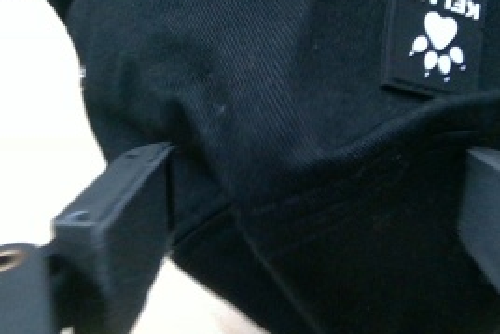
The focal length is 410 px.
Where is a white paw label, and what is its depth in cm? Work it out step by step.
Location: (437, 8)
Endpoints: (389, 24), (482, 33)
Apparent span = sqrt((482 - 389)^2 + (33 - 24)^2) = 93 px
True span ≈ 2.1 cm
Depth = focal length * true span / apparent span = 410 * 2.1 / 93 = 9.3 cm
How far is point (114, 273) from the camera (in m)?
0.07
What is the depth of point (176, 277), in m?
0.18
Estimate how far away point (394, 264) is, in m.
0.11
